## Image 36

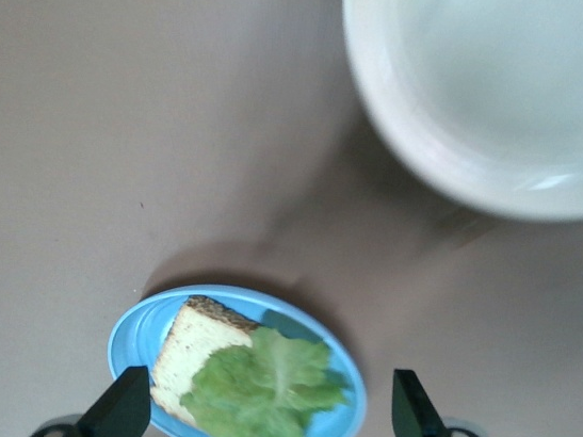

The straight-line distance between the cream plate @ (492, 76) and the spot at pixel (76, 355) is 15 inches.
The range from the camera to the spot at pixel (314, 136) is 9 inches.
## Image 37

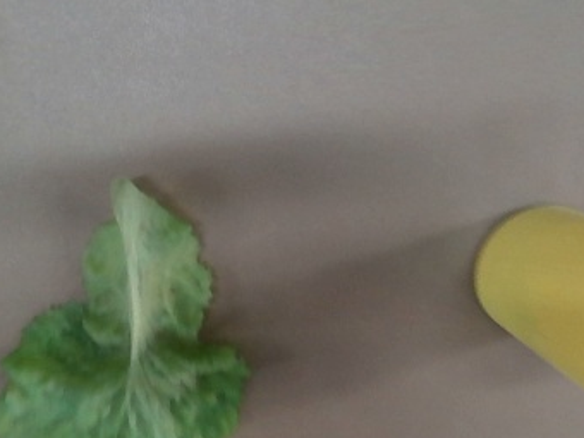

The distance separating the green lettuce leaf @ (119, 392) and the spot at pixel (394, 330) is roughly 5 inches.
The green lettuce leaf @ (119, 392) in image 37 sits 12 inches from the camera.
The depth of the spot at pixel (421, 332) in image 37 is 13 inches.
